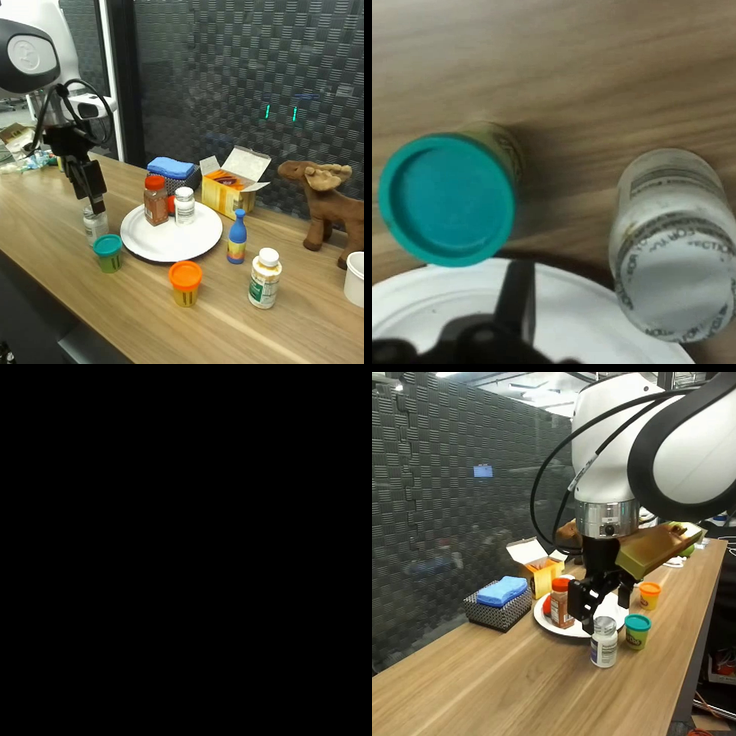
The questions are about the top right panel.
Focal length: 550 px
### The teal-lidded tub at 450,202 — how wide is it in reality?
5.1 cm

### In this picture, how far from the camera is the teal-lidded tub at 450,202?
20.1 cm

